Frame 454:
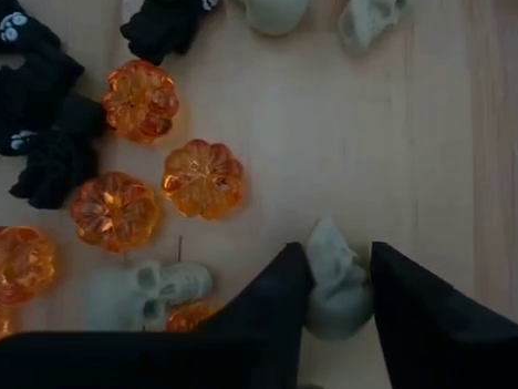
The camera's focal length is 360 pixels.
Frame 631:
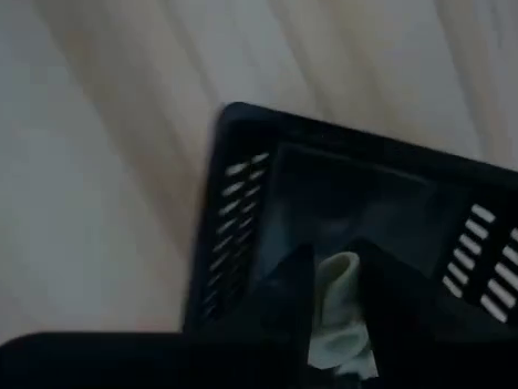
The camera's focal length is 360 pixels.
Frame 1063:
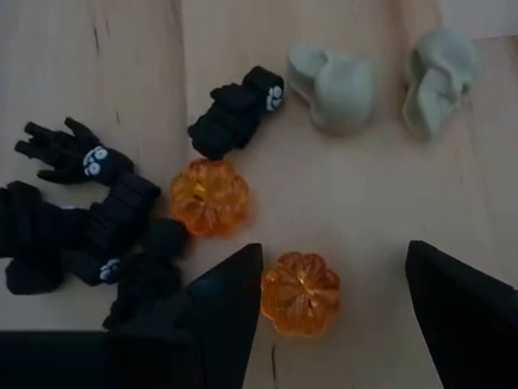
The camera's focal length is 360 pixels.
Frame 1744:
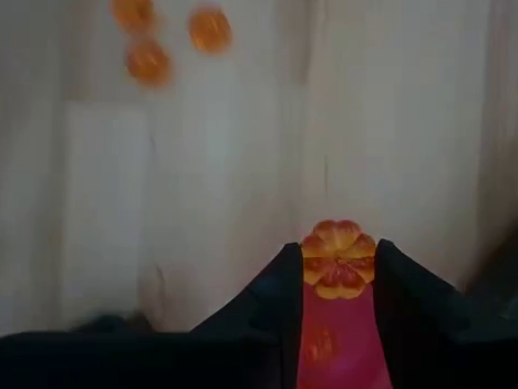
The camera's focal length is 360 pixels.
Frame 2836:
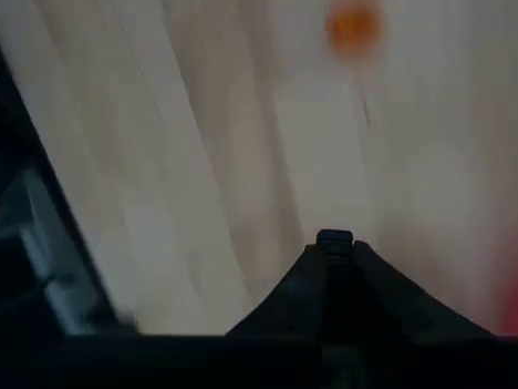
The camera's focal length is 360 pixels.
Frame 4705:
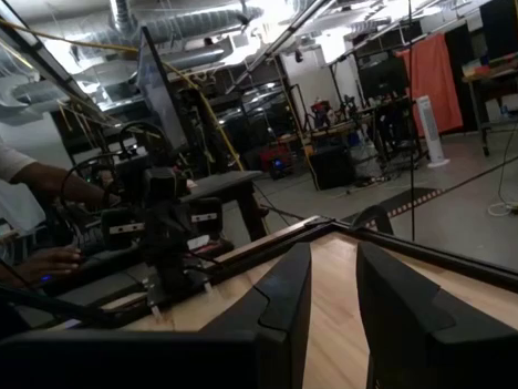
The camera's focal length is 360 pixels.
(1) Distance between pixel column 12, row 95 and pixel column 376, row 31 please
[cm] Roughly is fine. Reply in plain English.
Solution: Roughly 510 cm in a straight line.
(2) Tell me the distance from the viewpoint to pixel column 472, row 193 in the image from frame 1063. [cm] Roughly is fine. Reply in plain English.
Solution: Around 11 cm.
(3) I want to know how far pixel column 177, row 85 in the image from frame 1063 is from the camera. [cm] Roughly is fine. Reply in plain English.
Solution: Maybe 13 cm.
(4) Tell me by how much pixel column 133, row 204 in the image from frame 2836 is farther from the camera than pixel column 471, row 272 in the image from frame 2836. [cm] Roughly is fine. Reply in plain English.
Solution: Looks like 10 cm.
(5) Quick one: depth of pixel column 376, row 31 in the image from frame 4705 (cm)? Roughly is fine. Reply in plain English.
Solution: 550 cm, roughly.
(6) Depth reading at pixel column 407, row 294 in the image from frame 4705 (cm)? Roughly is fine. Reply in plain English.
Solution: Maybe 7 cm.
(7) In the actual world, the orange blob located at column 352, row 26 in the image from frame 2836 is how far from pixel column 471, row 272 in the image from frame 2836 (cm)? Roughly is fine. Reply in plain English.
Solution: Straight line: 13 cm.
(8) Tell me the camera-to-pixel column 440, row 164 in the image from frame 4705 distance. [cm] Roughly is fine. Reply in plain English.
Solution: Maybe 423 cm.
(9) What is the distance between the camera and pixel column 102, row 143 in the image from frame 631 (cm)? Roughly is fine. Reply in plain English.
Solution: I'd say 17 cm.
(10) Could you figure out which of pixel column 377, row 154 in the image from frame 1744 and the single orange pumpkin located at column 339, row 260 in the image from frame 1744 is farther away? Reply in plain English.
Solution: The farther one is pixel column 377, row 154 in the image from frame 1744.
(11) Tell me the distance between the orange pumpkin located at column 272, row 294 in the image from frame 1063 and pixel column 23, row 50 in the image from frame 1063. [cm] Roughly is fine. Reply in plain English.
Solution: Approximately 13 cm.
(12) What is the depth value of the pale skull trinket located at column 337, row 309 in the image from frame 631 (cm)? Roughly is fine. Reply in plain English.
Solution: Looks like 10 cm.
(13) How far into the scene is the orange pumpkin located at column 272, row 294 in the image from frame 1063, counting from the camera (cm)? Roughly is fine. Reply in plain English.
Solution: 10 cm.
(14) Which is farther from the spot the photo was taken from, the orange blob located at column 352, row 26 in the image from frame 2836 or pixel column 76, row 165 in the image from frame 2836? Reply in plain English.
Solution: Pixel column 76, row 165 in the image from frame 2836 is more distant.
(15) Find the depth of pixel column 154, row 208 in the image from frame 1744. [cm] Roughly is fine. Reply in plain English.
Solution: 21 cm or so.
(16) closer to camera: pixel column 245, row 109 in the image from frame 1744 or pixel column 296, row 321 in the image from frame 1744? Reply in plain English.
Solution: Should be pixel column 296, row 321 in the image from frame 1744.
